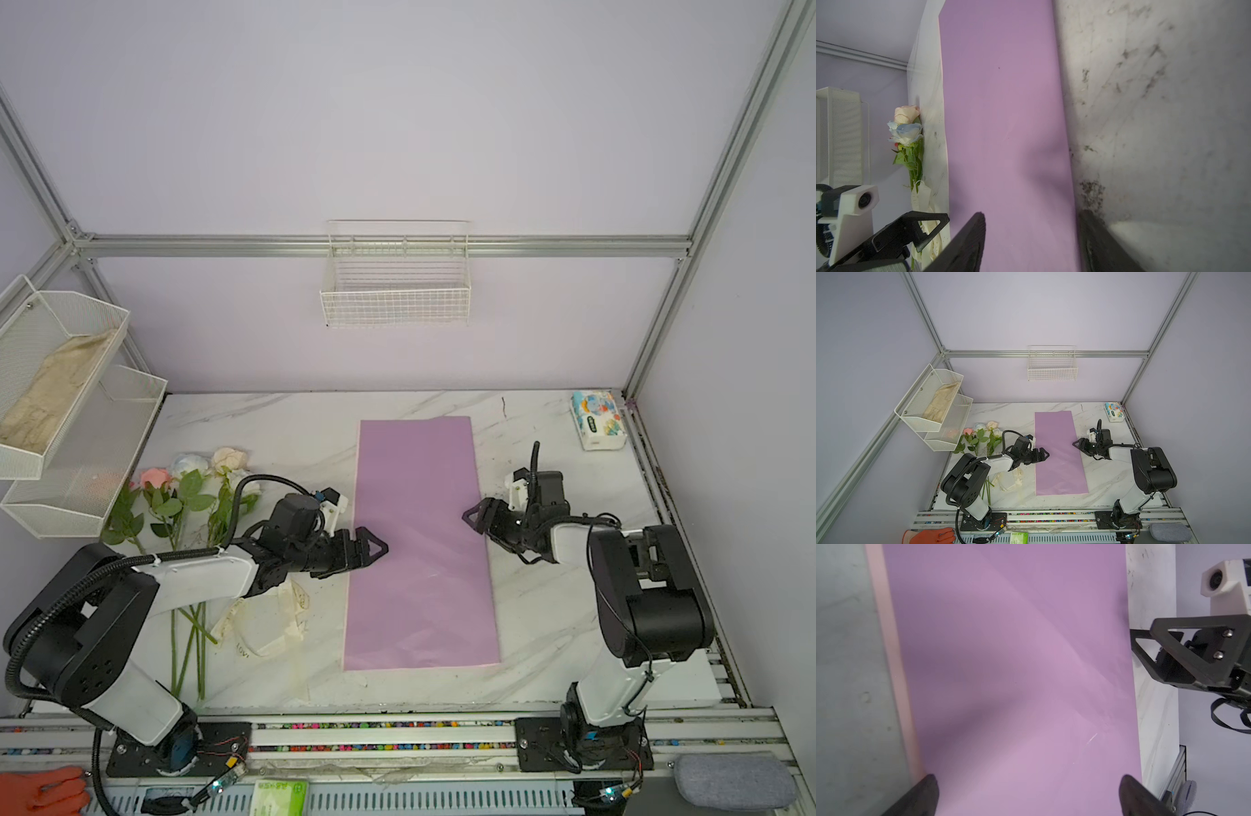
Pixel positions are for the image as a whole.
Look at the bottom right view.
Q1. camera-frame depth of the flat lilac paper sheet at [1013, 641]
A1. Roughly 0.132 m.

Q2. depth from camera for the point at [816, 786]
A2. Roughly 0.072 m.

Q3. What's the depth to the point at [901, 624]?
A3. Roughly 0.088 m.

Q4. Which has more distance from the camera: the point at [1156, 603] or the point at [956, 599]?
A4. The point at [1156, 603].

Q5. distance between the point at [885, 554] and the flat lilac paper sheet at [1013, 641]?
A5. Roughly 0.076 m.

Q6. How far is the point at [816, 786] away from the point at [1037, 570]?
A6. Roughly 0.160 m.

